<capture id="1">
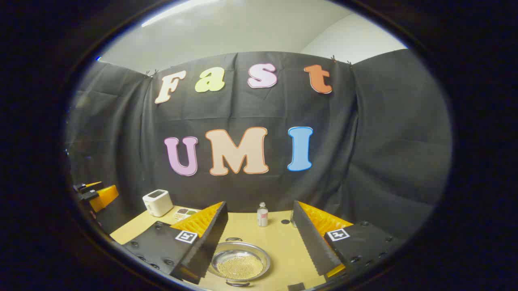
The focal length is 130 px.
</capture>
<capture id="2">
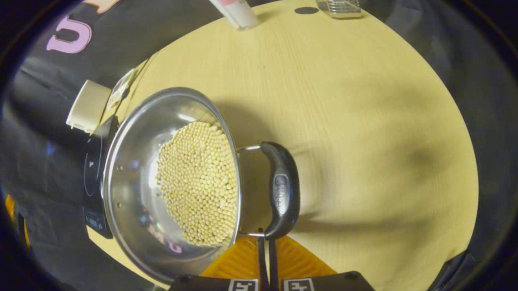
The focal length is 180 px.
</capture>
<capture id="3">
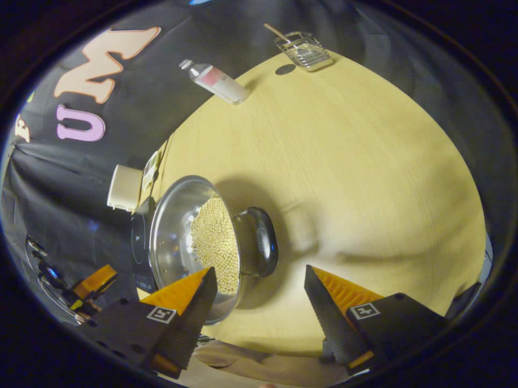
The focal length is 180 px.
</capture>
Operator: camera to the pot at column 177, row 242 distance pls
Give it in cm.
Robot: Around 33.4 centimeters.
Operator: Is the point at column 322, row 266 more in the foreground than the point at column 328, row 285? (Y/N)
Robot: N
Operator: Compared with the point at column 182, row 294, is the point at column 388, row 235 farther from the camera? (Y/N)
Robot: Y
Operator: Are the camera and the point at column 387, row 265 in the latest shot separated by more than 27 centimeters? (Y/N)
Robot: N
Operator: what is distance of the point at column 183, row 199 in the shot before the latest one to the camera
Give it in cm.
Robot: 22.5 centimeters, roughly.
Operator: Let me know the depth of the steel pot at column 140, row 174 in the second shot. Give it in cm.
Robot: The steel pot at column 140, row 174 in the second shot sits about 25.8 centimeters away.
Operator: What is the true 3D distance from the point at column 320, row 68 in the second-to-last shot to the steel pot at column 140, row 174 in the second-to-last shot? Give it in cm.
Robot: Somewhere around 35.1 centimeters.
